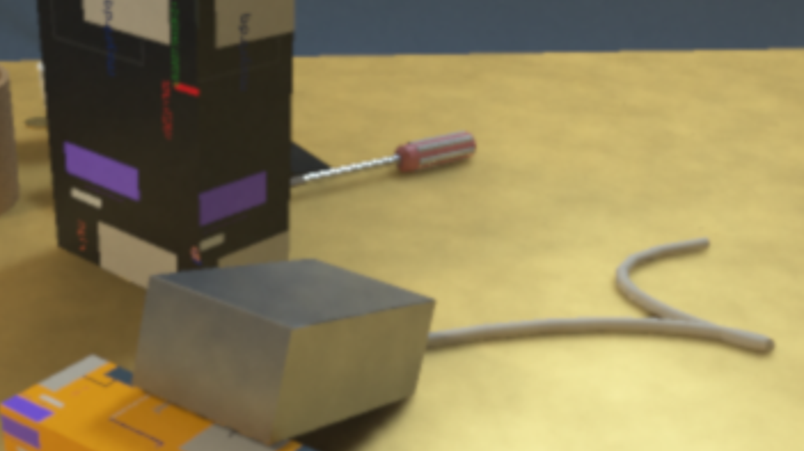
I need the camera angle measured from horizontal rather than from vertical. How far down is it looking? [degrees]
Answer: 23
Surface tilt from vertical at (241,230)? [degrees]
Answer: 0
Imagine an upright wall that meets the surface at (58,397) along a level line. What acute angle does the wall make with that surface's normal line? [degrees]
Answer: 0
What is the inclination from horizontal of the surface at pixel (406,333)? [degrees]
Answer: 90
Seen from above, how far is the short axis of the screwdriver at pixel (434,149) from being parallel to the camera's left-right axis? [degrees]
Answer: 49
